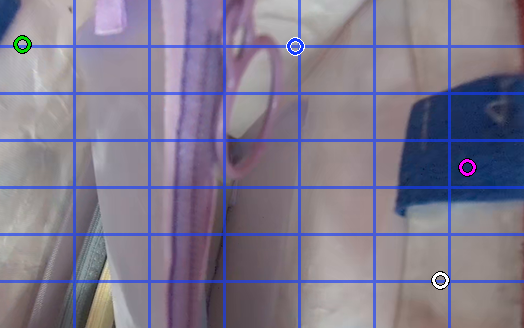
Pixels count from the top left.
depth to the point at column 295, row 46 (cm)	21.8
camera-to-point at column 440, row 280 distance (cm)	12.8
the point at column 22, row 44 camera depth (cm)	12.8
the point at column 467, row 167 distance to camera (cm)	13.0
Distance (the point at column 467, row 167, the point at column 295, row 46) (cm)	11.6
